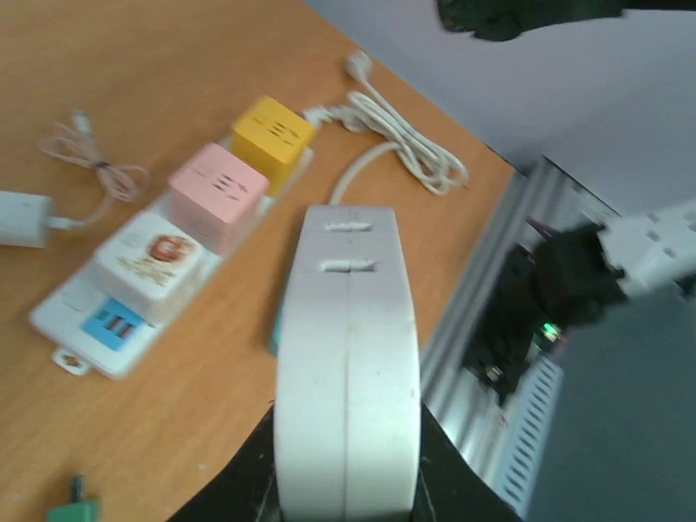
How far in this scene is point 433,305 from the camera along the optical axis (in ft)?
1.574

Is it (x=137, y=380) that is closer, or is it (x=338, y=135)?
(x=137, y=380)

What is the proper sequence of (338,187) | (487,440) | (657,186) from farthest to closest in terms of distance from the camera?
(657,186), (338,187), (487,440)

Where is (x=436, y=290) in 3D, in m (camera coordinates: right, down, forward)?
(0.106, 0.038, 0.490)

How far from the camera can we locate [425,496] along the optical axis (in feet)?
0.226

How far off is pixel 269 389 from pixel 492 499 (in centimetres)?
34.4

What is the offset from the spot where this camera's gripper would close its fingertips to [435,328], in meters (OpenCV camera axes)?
(0.099, 0.044, 0.370)

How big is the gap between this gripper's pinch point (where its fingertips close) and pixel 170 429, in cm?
29.3

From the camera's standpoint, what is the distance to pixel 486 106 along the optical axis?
26.34 inches

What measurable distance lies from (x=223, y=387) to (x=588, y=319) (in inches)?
13.10

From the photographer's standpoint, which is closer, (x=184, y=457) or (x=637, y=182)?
(x=184, y=457)

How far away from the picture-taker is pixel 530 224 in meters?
0.597

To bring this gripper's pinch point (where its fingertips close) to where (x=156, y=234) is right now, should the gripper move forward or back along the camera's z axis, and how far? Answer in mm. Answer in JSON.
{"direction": "forward", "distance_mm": 211}

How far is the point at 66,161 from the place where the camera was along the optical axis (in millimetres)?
398

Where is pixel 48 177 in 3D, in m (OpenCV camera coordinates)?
(-0.270, -0.073, 0.385)

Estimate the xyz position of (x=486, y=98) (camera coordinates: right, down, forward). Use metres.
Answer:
(0.222, -0.249, 0.661)

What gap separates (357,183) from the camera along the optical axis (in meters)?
0.519

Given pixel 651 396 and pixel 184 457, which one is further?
pixel 651 396

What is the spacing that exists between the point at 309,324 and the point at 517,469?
1.446 feet

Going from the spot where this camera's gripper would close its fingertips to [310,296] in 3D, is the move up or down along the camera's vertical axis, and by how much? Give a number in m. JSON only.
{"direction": "up", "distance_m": 0.027}

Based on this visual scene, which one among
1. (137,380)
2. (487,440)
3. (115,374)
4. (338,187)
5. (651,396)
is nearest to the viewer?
(115,374)

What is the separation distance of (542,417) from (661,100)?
1.437ft

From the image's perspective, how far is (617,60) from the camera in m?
0.545

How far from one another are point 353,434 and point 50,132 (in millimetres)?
467

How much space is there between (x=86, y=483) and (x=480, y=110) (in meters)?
0.679

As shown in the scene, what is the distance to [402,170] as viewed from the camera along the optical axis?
559 millimetres

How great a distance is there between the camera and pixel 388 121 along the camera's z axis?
54.0 cm
